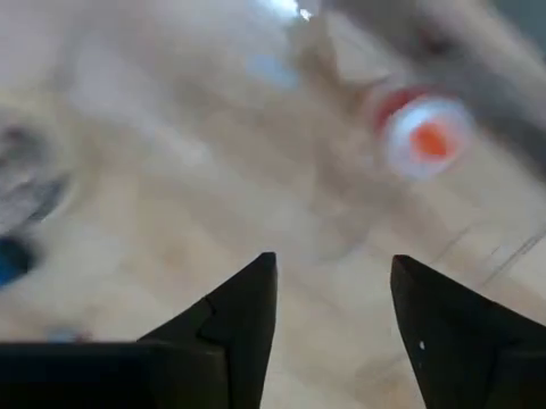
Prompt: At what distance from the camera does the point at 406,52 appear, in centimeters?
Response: Looks like 21.9 cm.

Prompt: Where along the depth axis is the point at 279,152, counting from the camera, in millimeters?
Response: 252 mm from the camera.

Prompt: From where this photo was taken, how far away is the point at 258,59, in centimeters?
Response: It's about 23.2 cm away.

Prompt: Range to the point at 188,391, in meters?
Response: It's about 0.045 m away.

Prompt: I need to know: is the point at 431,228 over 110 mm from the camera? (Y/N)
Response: Y

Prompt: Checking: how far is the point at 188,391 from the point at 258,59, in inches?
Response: approx 8.6 in

